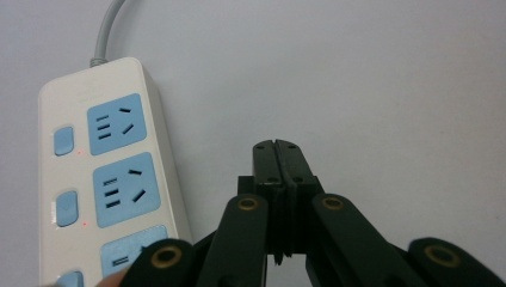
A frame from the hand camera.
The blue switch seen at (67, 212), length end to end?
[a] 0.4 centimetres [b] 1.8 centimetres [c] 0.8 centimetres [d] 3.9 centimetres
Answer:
b
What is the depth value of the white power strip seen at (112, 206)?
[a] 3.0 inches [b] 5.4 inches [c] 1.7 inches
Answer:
b
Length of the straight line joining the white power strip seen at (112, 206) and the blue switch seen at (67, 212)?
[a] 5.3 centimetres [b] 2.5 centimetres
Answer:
b
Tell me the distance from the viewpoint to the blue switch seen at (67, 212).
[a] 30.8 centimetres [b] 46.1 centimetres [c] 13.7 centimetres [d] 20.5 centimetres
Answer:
c
